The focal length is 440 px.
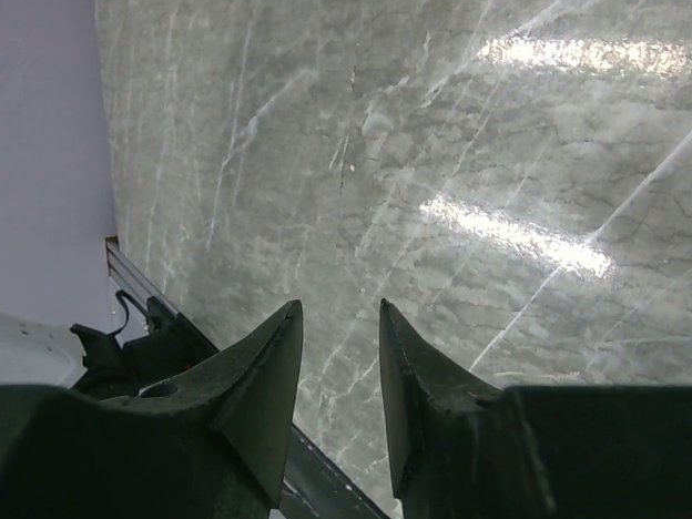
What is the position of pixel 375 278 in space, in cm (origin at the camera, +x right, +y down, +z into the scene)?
(2.0, 1.3, 29.4)

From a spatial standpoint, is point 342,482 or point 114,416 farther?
point 342,482

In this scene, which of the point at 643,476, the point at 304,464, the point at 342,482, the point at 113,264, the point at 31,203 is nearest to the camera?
the point at 643,476

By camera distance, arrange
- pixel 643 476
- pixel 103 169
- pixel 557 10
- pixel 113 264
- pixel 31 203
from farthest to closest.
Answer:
1. pixel 113 264
2. pixel 103 169
3. pixel 31 203
4. pixel 557 10
5. pixel 643 476

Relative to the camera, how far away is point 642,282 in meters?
0.18

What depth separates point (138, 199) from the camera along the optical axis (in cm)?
59.9

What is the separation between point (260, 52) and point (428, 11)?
0.520 ft

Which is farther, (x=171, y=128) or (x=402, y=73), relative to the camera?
(x=171, y=128)

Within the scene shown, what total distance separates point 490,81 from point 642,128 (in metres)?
0.07

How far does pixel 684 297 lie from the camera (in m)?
0.17

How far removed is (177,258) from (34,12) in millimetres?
383

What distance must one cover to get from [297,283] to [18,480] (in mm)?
330

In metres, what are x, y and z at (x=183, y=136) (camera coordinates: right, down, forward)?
(-0.171, -0.129, 0.459)

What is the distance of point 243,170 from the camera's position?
387 mm

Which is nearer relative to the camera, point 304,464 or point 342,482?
point 342,482

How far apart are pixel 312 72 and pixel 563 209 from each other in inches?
7.51

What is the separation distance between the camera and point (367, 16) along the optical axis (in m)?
0.25

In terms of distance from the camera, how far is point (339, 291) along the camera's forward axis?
324 mm

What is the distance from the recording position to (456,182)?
0.767 ft

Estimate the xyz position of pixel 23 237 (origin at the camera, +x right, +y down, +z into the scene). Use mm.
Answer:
(-489, -33, 665)

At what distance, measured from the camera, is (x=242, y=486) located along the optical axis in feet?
0.25

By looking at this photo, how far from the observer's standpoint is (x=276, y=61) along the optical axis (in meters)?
0.32

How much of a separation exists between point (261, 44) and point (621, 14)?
25.0 cm
